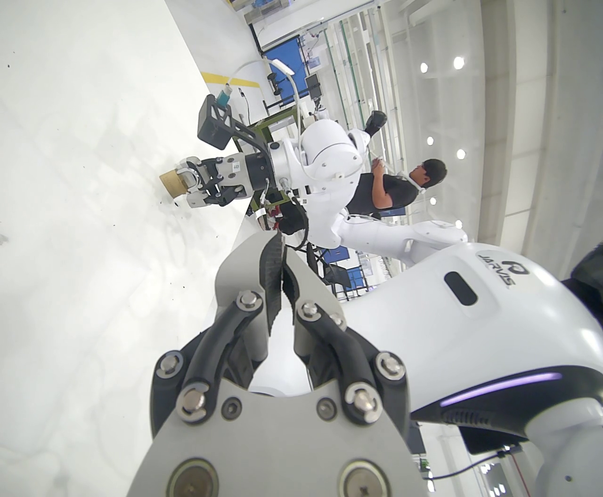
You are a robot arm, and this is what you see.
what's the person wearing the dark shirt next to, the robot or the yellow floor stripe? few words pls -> next to the robot
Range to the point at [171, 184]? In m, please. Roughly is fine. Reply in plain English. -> That's 0.37 metres.
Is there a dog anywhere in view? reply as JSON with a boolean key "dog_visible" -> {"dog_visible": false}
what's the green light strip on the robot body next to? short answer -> the strip is purple, not green; it's next to a black panel
